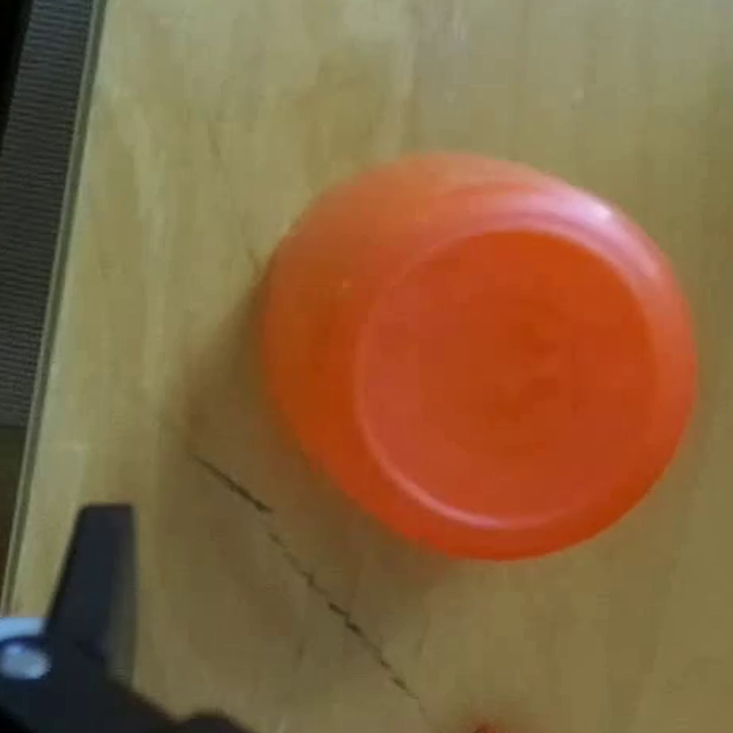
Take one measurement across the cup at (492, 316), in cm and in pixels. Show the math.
Actual size: about 5.6 cm
Edges: (387, 528), (561, 180)
Size in pixels = sqrt((561 - 387)^2 + (528 - 180)^2) = 389 px
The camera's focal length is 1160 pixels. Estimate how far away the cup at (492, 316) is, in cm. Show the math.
Distance = focal length * actual size / size in pixels = 1160 * 5.6 / 389 = 16.7 cm
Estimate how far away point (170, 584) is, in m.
0.264
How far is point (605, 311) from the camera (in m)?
0.165
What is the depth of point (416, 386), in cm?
16.7
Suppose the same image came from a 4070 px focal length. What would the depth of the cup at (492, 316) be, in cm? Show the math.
Distance = focal length * actual size / size in pixels = 4070 * 5.6 / 389 = 58.6 cm
